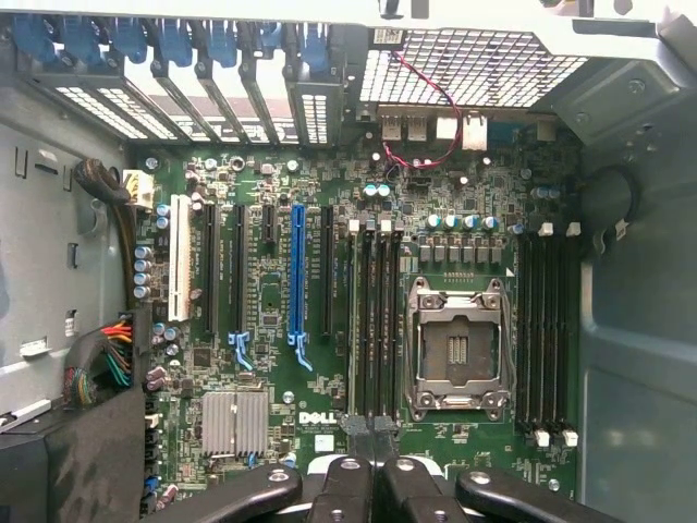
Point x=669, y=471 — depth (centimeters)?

23.4 centimetres

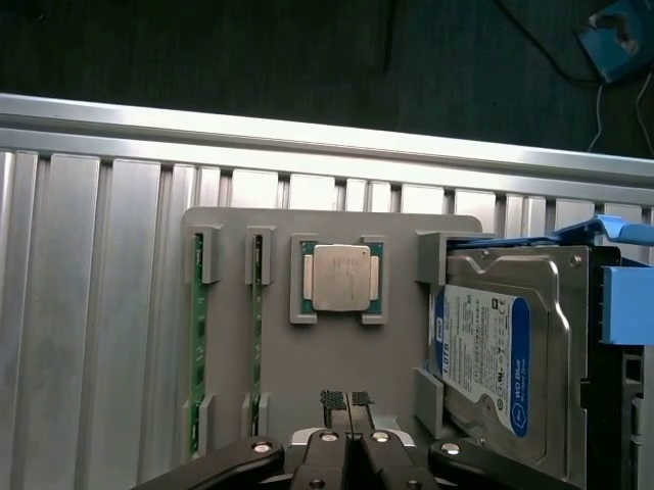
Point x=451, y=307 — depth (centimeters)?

23.8 centimetres

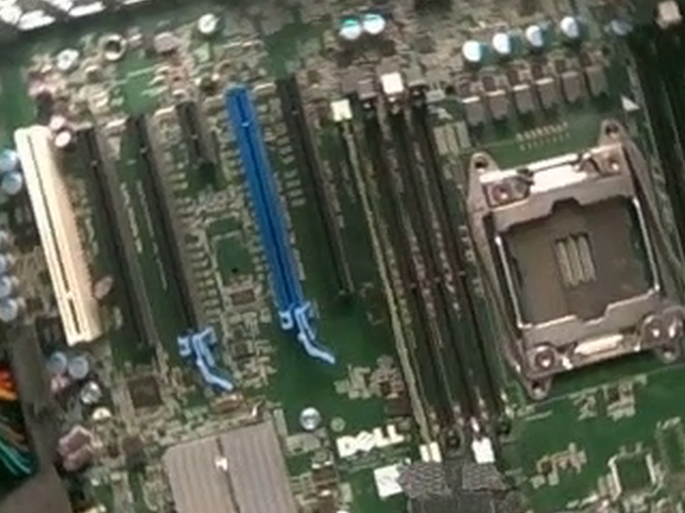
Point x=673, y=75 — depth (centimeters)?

33.5 centimetres

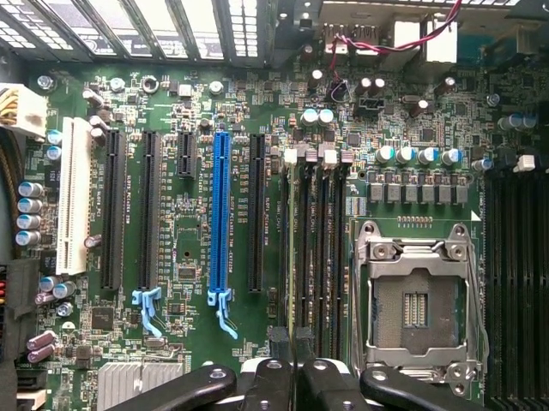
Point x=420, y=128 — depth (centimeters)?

20.8 centimetres

